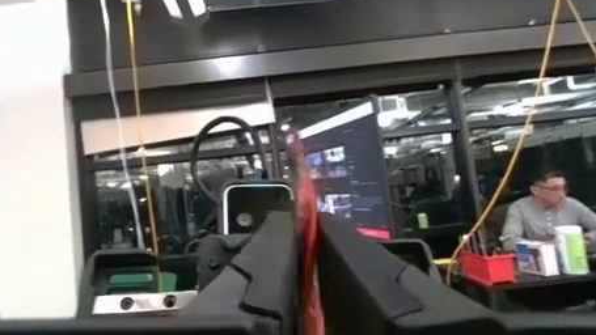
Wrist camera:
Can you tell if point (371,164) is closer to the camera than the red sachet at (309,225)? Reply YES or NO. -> NO
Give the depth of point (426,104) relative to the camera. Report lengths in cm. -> 363.1 centimeters
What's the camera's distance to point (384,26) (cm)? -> 351.1 centimeters
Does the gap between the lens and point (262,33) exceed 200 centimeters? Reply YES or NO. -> YES
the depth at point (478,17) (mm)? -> 3556 millimeters
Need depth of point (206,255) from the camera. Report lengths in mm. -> 214 millimeters
